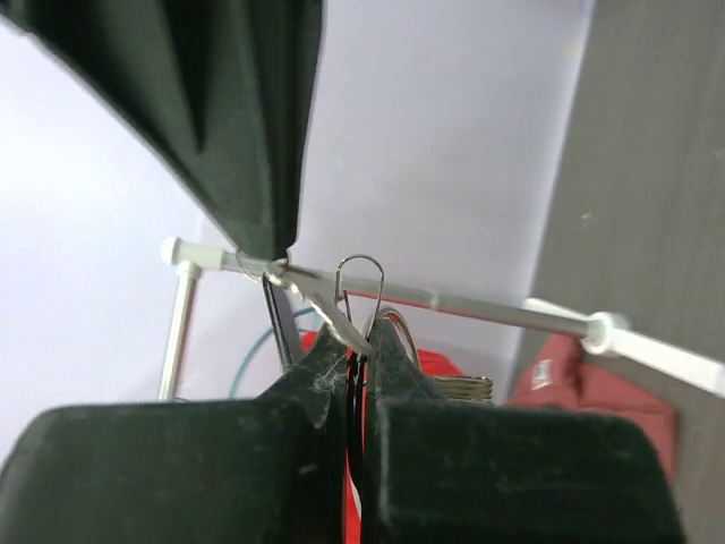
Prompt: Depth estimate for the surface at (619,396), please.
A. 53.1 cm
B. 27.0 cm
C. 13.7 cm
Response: A

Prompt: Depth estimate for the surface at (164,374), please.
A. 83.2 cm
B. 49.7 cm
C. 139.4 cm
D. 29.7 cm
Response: B

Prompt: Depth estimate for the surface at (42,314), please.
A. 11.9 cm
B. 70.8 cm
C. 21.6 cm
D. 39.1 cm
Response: B

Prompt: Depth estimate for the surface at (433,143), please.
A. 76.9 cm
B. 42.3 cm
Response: A

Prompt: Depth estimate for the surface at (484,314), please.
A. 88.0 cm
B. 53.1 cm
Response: B

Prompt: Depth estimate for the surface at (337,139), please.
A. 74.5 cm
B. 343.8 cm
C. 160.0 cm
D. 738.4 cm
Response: A

